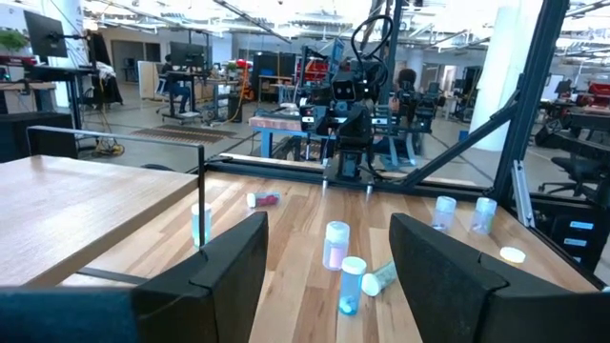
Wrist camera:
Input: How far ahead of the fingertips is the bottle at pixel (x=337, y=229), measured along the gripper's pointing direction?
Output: The approach depth from the fingertips to the bottle at pixel (x=337, y=229) is about 27.3 cm.
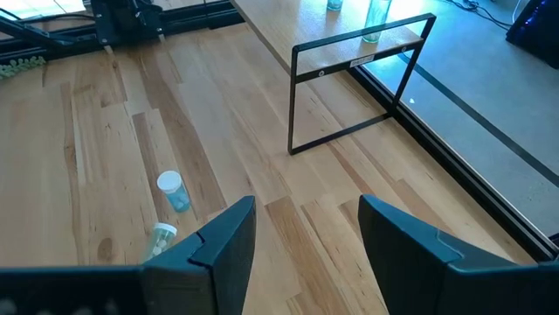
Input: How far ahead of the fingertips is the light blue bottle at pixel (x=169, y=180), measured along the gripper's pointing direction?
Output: The approach depth from the fingertips to the light blue bottle at pixel (x=169, y=180) is about 20.4 cm.
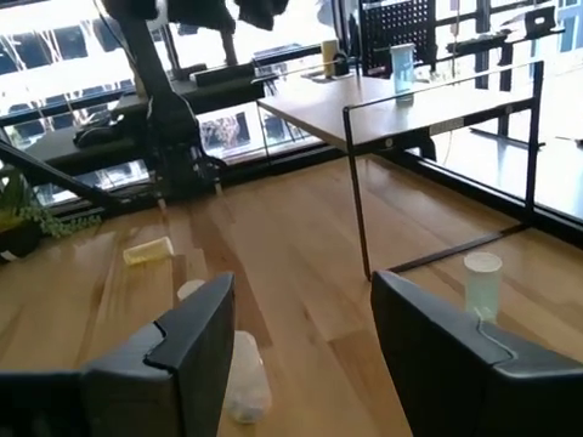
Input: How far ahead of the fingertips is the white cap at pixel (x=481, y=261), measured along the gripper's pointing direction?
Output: The approach depth from the fingertips to the white cap at pixel (x=481, y=261) is about 17.7 cm.
